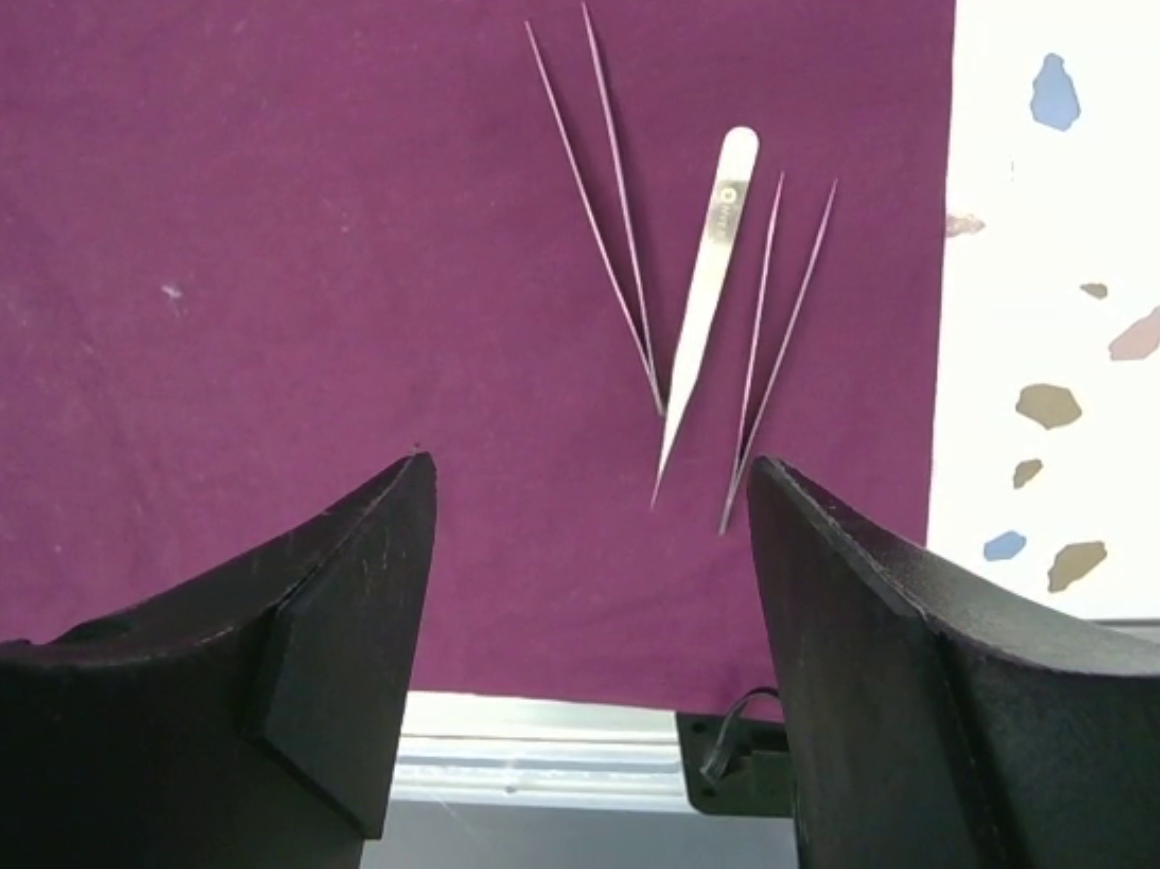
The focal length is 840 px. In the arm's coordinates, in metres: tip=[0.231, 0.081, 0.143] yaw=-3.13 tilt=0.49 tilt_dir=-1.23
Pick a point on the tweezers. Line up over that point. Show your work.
Tweezers: pixel (596, 62)
Going straight down, the gripper lands at: (665, 267)
Error right in the image ≈ -0.022 m
Error up in the image ≈ 0.062 m
Image right, in the arm's axes = (cos(yaw), sin(yaw)) = (cos(-3.13), sin(-3.13)) = (-1.000, -0.012)
Image up, in the arm's axes = (-sin(yaw), cos(yaw)) = (0.012, -1.000)
Move = error right × image right + error up × image up = -0.022 × (-1.000, -0.012) + 0.062 × (0.012, -1.000) = (0.023, -0.062) m
Target = tip + move = (0.231, 0.081) + (0.023, -0.062) = (0.254, 0.019) m
Distance to move = √(0.023² + (-0.062)²) = 0.066 m
Lined up to begin with (within 0.02 m)? 0.066 ≥ 0.02, so no
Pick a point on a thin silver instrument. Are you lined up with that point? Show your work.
Thin silver instrument: pixel (739, 153)
Going straight down, the gripper lands at: (665, 267)
Error right in the image ≈ 0.020 m
Error up in the image ≈ 0.037 m
Image right, in the arm's axes = (cos(yaw), sin(yaw)) = (cos(-3.13), sin(-3.13)) = (-1.000, -0.012)
Image up, in the arm's axes = (-sin(yaw), cos(yaw)) = (0.012, -1.000)
Move = error right × image right + error up × image up = 0.020 × (-1.000, -0.012) + 0.037 × (0.012, -1.000) = (-0.020, -0.037) m
Target = tip + move = (0.231, 0.081) + (-0.020, -0.037) = (0.211, 0.044) m
Distance to move = √((-0.020)² + (-0.037)²) = 0.042 m
Lined up (within 0.02 m)? 0.042 ≥ 0.02, so no
